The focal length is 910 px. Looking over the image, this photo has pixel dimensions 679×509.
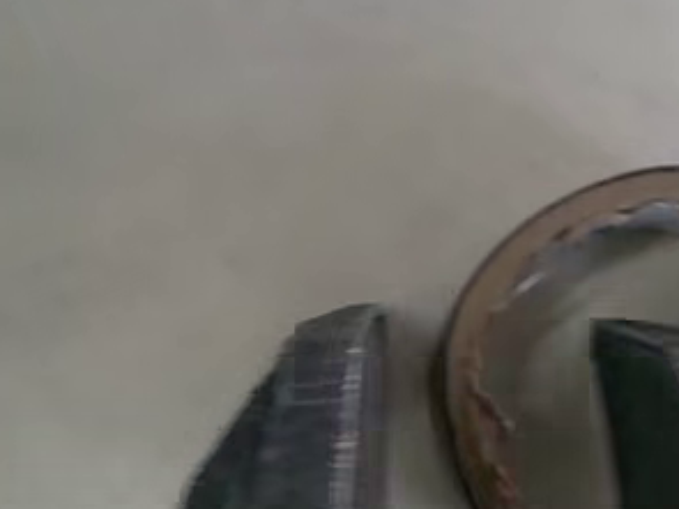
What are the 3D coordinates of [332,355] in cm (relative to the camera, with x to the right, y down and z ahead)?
(-0.1, 1.1, 10.0)

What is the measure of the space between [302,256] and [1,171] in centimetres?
3.7

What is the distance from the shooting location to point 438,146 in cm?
11.1

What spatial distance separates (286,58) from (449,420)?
4.8cm

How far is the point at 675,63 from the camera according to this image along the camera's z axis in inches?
4.41

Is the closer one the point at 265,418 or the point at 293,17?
the point at 265,418

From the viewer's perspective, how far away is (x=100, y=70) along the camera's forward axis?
115 millimetres

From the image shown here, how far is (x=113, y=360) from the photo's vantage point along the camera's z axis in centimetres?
11.1

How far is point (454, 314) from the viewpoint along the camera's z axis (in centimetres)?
10.9

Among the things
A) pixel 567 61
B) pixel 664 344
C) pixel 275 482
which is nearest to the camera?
pixel 275 482

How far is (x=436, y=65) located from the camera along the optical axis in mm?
113

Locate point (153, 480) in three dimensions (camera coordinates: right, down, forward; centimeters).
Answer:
(-2.2, 2.7, 10.9)

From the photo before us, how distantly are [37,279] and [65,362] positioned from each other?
0.034ft

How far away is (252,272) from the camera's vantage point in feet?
0.365

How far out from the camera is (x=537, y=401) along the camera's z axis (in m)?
0.111

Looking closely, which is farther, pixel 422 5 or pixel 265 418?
pixel 422 5

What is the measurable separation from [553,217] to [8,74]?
0.067 meters

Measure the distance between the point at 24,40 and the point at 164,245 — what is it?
0.098 feet

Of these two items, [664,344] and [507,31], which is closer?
[664,344]

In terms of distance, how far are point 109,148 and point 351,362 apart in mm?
41

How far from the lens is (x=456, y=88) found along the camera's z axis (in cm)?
11.2

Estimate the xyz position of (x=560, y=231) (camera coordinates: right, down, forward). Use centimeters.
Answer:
(2.6, -0.3, 10.5)

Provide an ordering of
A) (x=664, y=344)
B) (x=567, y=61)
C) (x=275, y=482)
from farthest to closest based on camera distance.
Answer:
(x=567, y=61), (x=664, y=344), (x=275, y=482)
